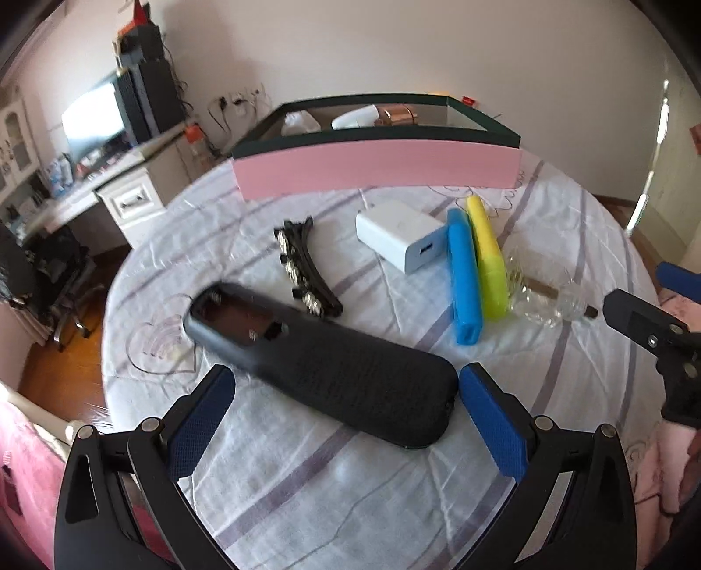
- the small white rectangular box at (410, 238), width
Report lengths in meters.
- Close to 0.054 meters.
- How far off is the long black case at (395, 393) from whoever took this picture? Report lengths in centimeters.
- Around 10.2 centimeters.
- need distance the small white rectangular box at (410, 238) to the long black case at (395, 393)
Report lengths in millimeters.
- 89 millimeters
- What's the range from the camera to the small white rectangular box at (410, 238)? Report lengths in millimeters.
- Roughly 152 millimeters.
